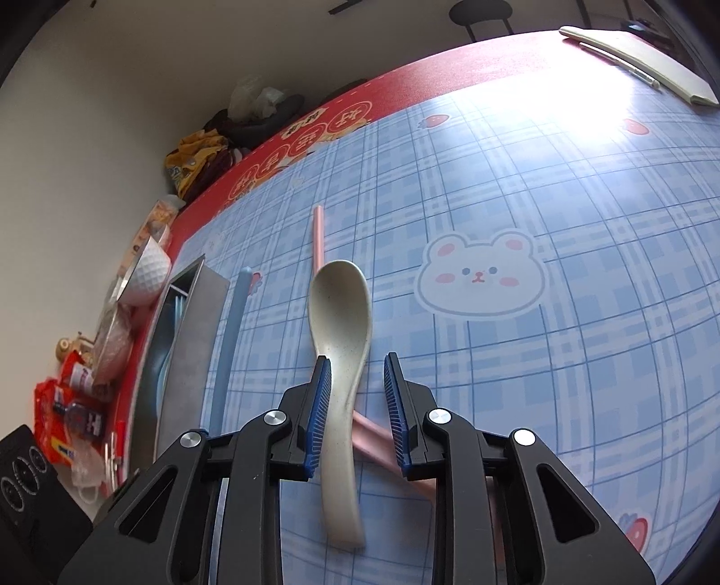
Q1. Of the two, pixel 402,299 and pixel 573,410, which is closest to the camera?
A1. Pixel 573,410.

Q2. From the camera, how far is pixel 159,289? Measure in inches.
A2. 16.8 in.

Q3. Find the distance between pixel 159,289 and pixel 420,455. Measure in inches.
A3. 20.9 in.

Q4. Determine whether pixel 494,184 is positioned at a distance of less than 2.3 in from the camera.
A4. No.

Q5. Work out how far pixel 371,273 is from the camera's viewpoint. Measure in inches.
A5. 6.5 in.

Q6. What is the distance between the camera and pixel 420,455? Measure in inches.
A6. 2.6 in.

